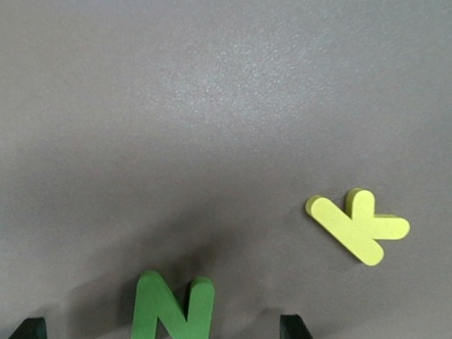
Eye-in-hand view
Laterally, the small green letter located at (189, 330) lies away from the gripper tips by 1.0 centimeters right.
